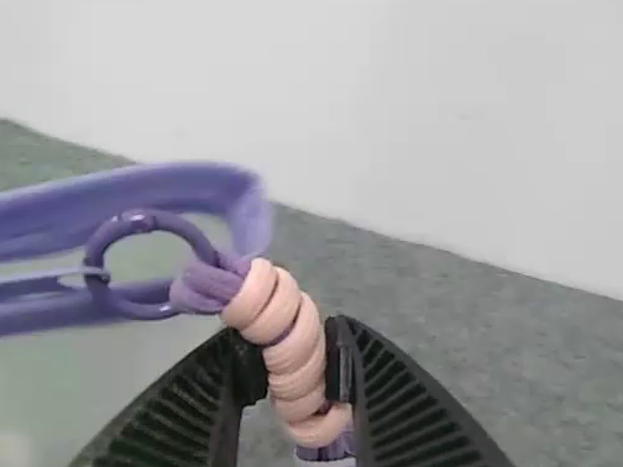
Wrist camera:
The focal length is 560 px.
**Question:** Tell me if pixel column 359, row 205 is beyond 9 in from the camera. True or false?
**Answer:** true

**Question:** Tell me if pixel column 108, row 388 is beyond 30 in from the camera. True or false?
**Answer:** false

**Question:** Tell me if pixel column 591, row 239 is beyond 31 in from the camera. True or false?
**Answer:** false

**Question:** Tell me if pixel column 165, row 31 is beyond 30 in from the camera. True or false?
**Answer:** false

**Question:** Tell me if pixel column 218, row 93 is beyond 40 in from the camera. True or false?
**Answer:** false

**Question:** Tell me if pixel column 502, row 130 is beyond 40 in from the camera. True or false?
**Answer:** false

